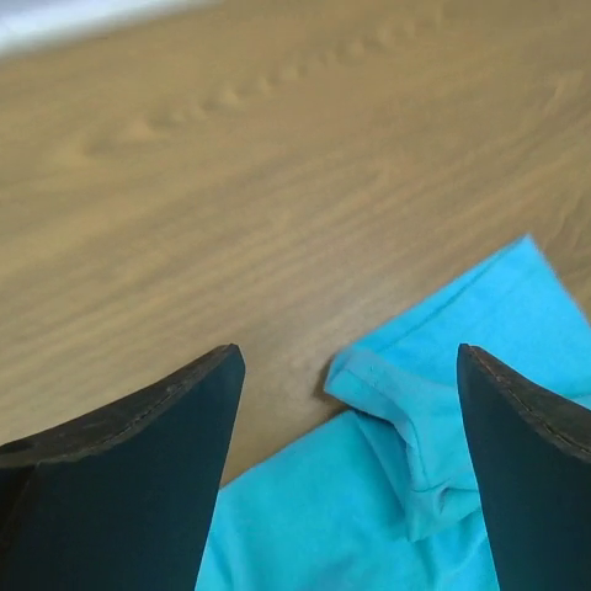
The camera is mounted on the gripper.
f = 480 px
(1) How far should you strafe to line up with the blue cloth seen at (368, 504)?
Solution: 0.6 centimetres right.
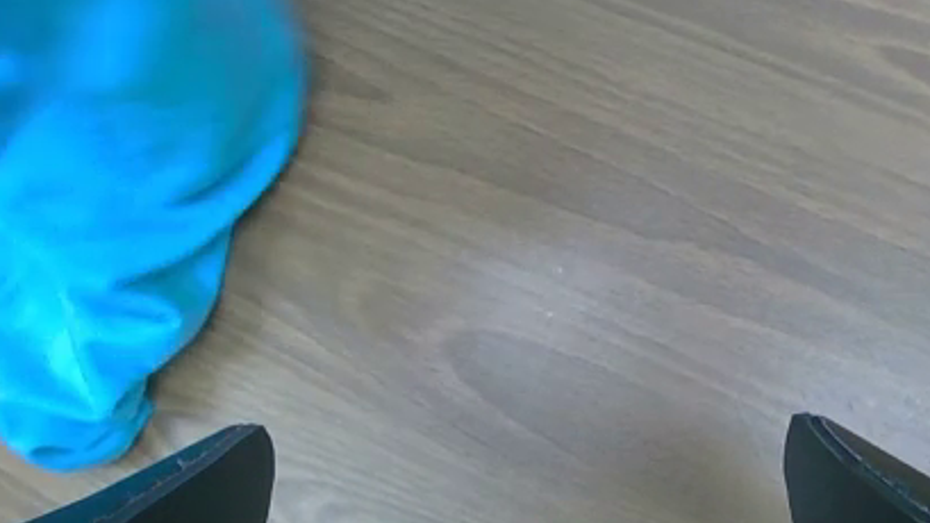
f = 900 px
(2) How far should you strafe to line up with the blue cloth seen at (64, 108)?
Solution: 13.9 centimetres left.
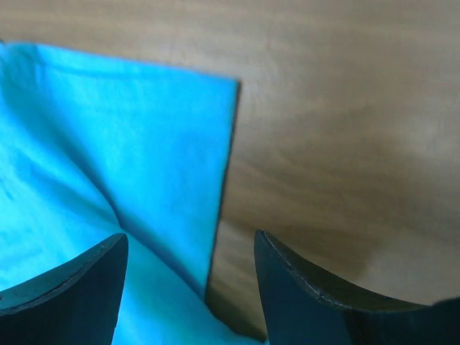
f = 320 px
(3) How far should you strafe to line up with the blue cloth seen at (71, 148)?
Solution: 7.4 centimetres left.
